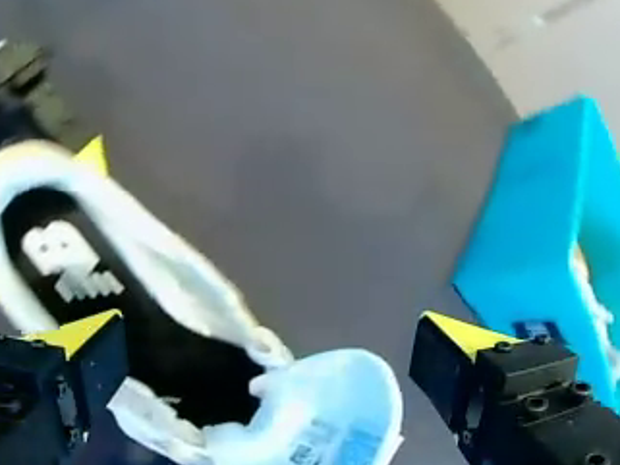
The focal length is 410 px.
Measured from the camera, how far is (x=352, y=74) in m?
0.383

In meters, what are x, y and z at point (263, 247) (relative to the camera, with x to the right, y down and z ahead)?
(-0.035, 0.012, 0.309)

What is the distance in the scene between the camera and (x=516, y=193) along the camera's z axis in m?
0.434

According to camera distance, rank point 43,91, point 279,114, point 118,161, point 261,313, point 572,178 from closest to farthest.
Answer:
point 43,91, point 118,161, point 261,313, point 279,114, point 572,178

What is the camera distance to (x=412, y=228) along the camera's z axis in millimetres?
398

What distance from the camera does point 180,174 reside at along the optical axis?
0.280 metres

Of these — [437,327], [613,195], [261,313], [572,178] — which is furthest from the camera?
[613,195]

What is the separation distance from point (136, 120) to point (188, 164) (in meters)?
0.051

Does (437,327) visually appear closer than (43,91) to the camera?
Yes

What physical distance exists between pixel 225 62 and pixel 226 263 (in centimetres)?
16.4

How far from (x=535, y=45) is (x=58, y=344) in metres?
1.823

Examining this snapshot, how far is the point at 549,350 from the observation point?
83 millimetres

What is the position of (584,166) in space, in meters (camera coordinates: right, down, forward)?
(0.300, -0.058, 0.366)

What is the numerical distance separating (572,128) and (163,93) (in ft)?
1.515

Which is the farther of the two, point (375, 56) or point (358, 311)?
point (375, 56)

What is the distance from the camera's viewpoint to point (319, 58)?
0.364 m

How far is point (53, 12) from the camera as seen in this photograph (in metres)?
0.232

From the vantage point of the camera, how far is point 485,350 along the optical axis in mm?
86

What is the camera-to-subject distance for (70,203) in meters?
0.198

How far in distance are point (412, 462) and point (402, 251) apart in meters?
0.225

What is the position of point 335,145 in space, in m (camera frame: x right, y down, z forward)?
(0.023, -0.077, 0.359)

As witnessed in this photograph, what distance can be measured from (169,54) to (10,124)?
0.136 m

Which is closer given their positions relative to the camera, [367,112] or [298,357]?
[298,357]
